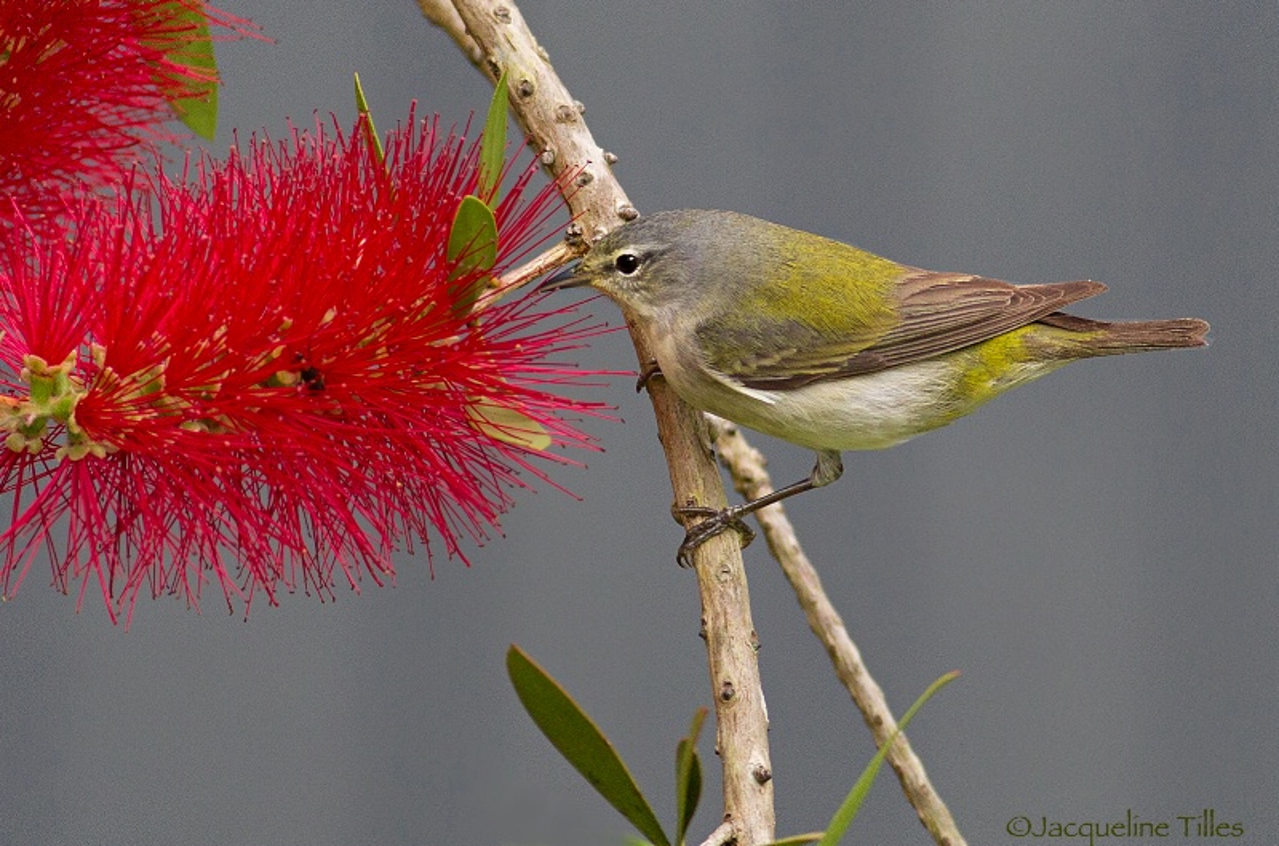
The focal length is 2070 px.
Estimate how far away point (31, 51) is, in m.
0.272
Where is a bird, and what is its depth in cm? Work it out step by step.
Pixel: (832, 335)
Edge pixels: (539, 287), (1201, 344)
Apparent size = √((1201 - 539)² + (344 - 287)²) = 664 px
Physical size ≈ 11.5 cm
Distance = focal length · physical size / apparent size = 2070 · 11.5 / 664 = 35.9 cm
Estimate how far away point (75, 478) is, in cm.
26.3
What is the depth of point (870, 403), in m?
0.359
